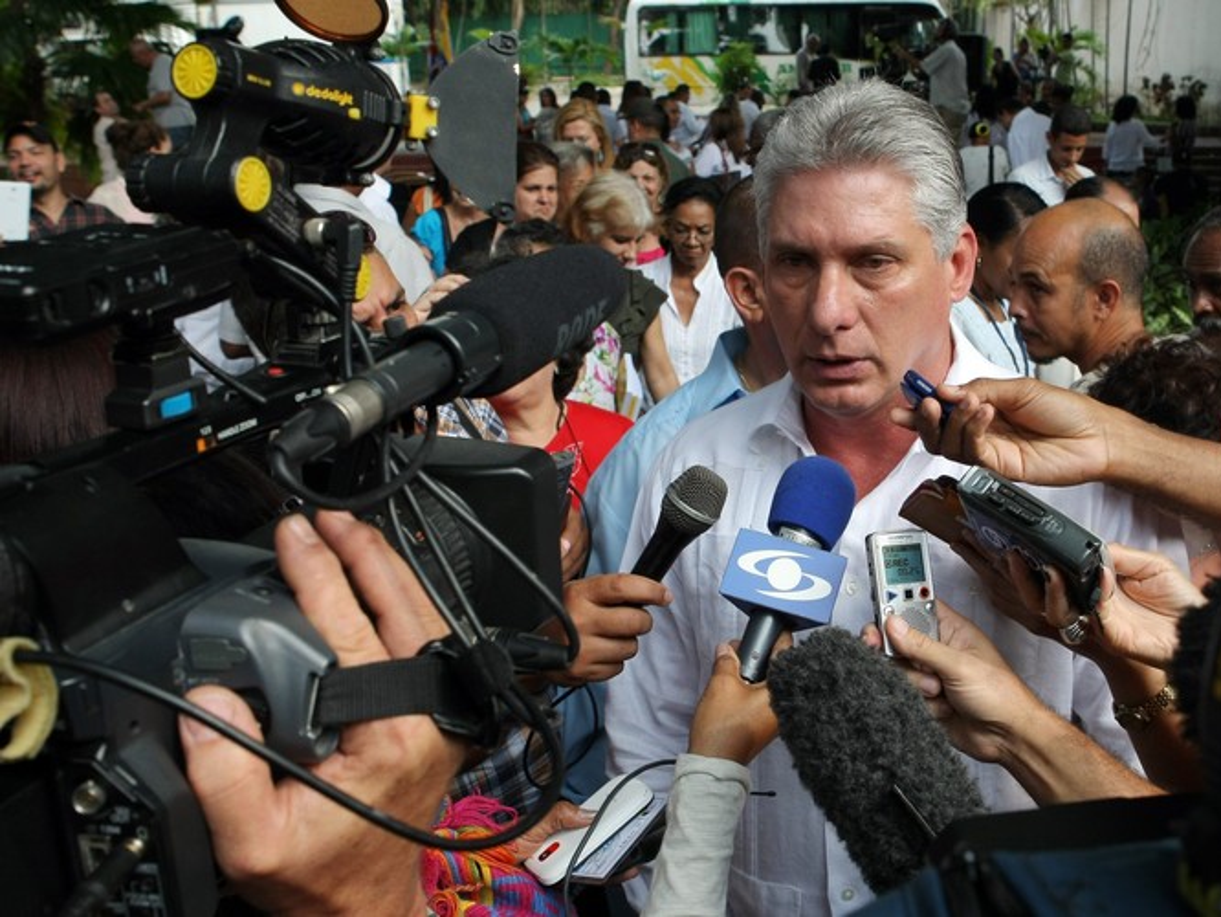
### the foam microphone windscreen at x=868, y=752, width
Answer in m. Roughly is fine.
It's about 0.1 m across.

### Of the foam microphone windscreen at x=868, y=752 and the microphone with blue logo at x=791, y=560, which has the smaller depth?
Should be the foam microphone windscreen.

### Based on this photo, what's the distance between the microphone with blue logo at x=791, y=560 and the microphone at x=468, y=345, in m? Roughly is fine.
Approximately 0.4 m.

